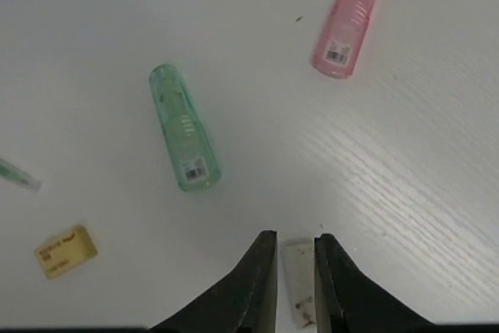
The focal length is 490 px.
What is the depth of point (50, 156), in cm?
32.7
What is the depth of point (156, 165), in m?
0.324
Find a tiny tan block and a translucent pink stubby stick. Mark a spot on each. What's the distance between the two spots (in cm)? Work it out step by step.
Tiny tan block: at (69, 248), depth ≈ 31.5 cm
Translucent pink stubby stick: at (337, 50), depth ≈ 30.9 cm
Difference in the image plane ≈ 21.5 cm
Depth difference = 31.5 − 30.9 = 0.6 cm
Total distance = √(difference in the image plane² + depth difference²) = √(21.5² + 0.6²) = 21.5 cm
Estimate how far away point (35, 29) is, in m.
0.329
